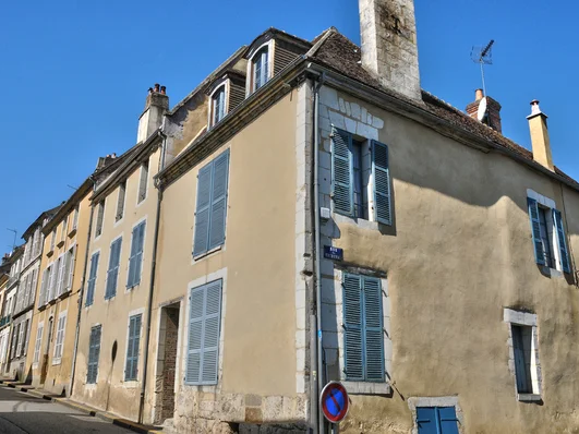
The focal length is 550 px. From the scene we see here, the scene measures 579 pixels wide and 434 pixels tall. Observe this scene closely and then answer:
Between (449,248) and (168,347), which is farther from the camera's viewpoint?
(168,347)

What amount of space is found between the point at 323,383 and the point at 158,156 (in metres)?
7.55

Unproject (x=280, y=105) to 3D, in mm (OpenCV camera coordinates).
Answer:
(-131, -1673, 8171)

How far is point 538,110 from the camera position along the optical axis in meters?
12.0

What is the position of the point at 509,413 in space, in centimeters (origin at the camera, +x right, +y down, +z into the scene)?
(338, 302, 841)

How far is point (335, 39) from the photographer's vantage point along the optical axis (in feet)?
31.6

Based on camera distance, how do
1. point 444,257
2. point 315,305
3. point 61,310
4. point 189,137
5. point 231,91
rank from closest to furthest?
point 315,305 < point 444,257 < point 231,91 < point 189,137 < point 61,310

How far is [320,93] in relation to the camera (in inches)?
305

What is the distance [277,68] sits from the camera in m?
8.99

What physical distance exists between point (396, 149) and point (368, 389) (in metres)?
3.65

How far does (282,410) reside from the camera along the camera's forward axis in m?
6.78

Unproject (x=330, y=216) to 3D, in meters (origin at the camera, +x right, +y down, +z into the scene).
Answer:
(0.55, -0.01, 7.28)

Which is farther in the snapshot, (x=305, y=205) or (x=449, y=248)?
(x=449, y=248)

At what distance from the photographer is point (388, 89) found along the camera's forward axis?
910 centimetres

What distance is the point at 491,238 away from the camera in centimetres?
937

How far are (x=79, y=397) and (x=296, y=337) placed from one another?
9582 millimetres

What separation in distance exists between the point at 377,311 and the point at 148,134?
35.8 ft

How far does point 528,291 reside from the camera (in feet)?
31.5

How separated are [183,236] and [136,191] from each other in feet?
11.5

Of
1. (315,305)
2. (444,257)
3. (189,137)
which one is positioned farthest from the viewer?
(189,137)

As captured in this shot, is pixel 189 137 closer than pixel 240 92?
No

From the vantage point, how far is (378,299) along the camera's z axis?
291 inches

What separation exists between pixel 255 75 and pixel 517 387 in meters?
6.78
